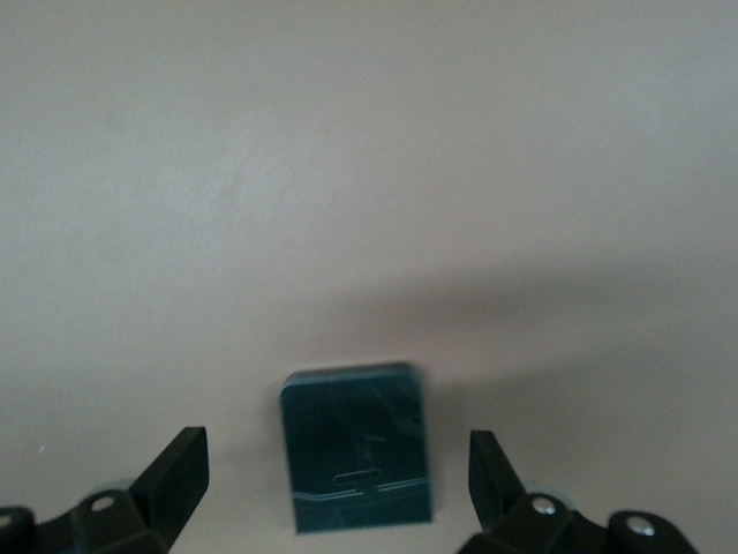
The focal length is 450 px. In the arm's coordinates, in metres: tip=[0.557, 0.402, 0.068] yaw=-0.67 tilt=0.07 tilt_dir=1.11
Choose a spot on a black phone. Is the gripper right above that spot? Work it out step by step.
Black phone: pixel (358, 446)
Going straight down, the gripper lands at: (350, 393)
Offset right in the picture ≈ 0.003 m
Offset up in the picture ≈ -0.028 m
Picture right, in the arm's axes = (cos(yaw), sin(yaw)) = (cos(-0.67), sin(-0.67)) = (0.784, -0.621)
Picture up, in the arm's axes = (-sin(yaw), cos(yaw)) = (0.621, 0.784)
Move = offset right · picture right + offset up · picture up = 0.003 · (0.784, -0.621) + (-0.028) · (0.621, 0.784) = (-0.015, -0.024) m
Target = tip + move = (0.557, 0.402) + (-0.015, -0.024) = (0.542, 0.378) m
Length of the move = √((-0.015)² + (-0.024)²) = 0.028 m
Lined up (within 0.02 m)? 0.028 ≥ 0.02, so no
